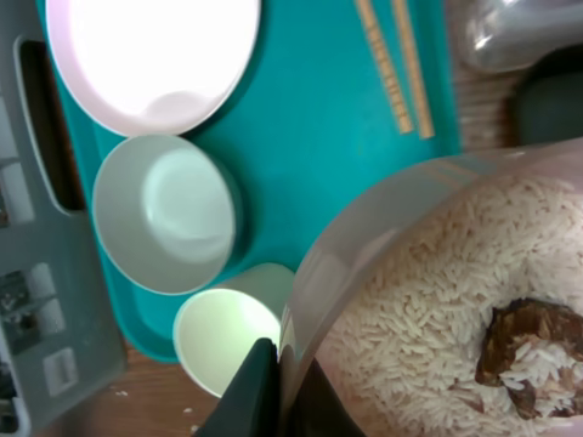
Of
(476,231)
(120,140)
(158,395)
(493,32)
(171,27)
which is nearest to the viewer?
(476,231)

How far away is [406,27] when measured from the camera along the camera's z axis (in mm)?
251

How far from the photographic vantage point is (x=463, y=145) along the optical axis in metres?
0.26

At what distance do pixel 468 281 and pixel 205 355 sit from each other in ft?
0.59

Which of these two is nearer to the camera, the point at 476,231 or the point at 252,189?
the point at 476,231

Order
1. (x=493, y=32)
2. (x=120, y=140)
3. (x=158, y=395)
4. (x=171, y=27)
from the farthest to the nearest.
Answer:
(x=158, y=395)
(x=120, y=140)
(x=171, y=27)
(x=493, y=32)

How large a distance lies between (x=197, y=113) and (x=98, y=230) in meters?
0.12

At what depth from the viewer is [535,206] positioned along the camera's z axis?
12.2cm

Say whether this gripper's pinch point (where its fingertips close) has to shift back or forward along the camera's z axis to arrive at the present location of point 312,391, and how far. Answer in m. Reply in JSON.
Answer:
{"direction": "back", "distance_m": 0.028}

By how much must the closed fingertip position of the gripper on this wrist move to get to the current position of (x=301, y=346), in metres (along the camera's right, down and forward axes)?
(0.005, -0.010, -0.018)

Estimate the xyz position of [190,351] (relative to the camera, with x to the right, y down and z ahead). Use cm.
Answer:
(-6.5, 8.5, 25.1)

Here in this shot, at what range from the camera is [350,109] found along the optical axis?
27.3cm

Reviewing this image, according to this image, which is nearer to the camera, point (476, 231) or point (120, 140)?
point (476, 231)

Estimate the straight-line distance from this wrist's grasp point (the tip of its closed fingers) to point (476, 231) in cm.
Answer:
7.7

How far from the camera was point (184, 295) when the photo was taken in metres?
0.34

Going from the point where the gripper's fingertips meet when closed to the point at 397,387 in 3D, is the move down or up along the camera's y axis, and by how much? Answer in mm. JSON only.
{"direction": "down", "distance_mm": 25}

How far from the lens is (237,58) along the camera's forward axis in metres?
0.28

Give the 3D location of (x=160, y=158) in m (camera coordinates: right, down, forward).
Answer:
(-0.106, -0.049, 0.315)

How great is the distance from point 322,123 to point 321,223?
0.239ft

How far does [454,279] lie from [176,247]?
0.818ft

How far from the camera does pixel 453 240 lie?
0.13 meters

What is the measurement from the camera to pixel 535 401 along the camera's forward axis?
0.13 metres

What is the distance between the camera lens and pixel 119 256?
30.8 centimetres

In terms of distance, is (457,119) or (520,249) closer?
(520,249)

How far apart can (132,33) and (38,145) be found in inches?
4.88

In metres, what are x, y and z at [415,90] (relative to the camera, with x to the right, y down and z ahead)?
(0.080, -0.082, 0.255)

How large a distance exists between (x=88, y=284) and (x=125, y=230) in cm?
7.8
